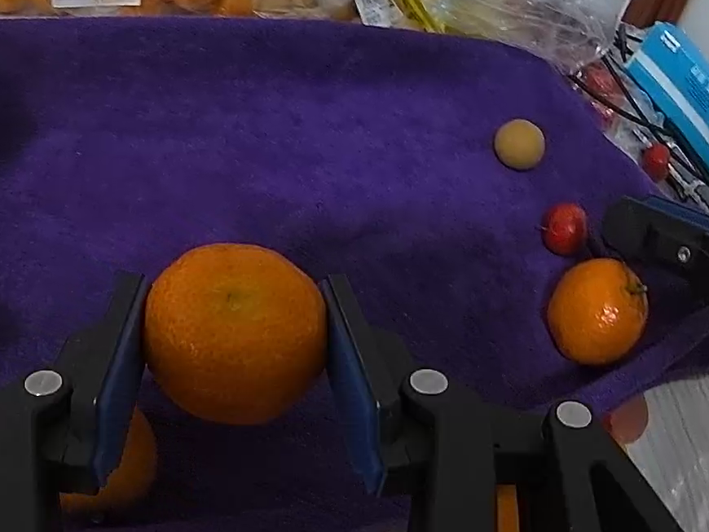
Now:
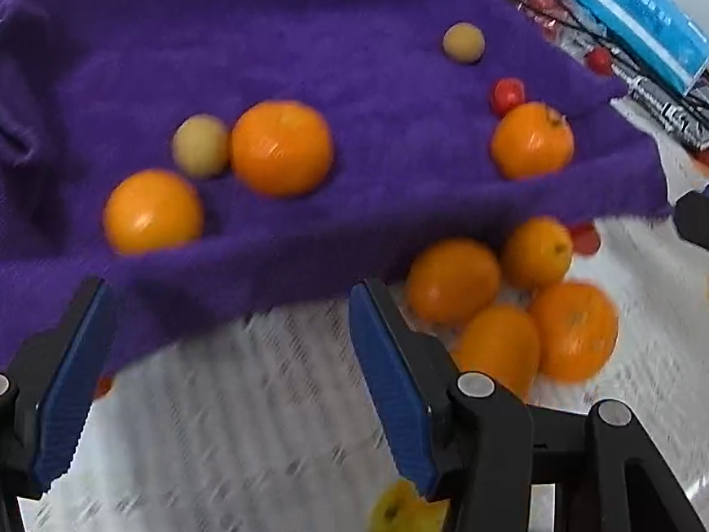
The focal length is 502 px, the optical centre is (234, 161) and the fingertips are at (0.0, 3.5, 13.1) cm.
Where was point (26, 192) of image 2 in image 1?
out of view
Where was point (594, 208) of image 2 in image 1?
[648, 377]
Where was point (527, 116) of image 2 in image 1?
[601, 278]
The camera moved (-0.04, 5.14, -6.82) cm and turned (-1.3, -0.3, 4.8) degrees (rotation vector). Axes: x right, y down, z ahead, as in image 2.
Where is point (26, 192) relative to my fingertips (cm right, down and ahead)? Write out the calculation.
In image 1: out of view, so can't triangulate
Depth by eye ≈ 17.5 cm
Right of the camera ≈ -7.7 cm
Down from the camera ≈ 1.2 cm
Offset = (right, down, depth) - fingertips = (-7.7, 1.2, 17.5) - (0.0, 3.5, 13.1) = (-7.7, -2.3, 4.4) cm
Is that point where the fingertips would close? no
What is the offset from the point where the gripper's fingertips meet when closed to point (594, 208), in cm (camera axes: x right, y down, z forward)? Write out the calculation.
In image 1: (648, 377)
Lens distortion: too large to triangulate
Depth by eye ≈ 21.1 cm
Right of the camera ≈ 18.8 cm
Down from the camera ≈ 2.5 cm
Offset = (right, down, depth) - fingertips = (18.8, 2.5, 21.1) - (0.0, 3.5, 13.1) = (18.8, -1.0, 8.0) cm
Is that point where the fingertips would close? no
